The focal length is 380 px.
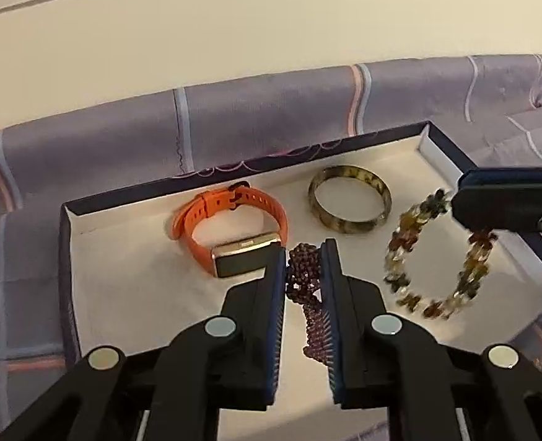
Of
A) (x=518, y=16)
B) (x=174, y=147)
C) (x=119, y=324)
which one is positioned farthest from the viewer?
(x=518, y=16)

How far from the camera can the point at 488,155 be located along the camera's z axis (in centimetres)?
31.6

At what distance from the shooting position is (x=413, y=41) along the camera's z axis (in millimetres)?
347

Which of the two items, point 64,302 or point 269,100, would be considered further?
point 269,100

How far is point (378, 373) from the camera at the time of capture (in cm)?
7.4

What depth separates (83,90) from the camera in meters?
0.267

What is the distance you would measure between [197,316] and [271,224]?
82mm

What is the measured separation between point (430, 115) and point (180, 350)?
396 millimetres

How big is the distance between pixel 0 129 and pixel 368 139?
0.309 metres

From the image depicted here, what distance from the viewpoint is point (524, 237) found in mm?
233

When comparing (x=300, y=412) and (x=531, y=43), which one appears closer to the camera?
(x=300, y=412)

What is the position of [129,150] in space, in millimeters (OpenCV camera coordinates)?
(-116, -54, 293)

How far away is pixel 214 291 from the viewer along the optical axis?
225 millimetres

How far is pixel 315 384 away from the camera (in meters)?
0.192

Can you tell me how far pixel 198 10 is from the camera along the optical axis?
0.256 metres

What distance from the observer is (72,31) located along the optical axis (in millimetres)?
230

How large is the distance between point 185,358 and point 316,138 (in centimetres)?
30.3

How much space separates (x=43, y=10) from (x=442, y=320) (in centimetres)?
34.4

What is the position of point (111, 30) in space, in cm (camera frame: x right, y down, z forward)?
(-12.4, -13.7, 24.2)

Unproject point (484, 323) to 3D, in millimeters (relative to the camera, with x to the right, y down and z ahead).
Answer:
(134, 72, 212)

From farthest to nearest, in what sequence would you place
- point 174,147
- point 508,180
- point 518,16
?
point 518,16 → point 174,147 → point 508,180

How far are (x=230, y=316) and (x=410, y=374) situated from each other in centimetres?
4.6

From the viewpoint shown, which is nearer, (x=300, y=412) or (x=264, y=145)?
(x=300, y=412)
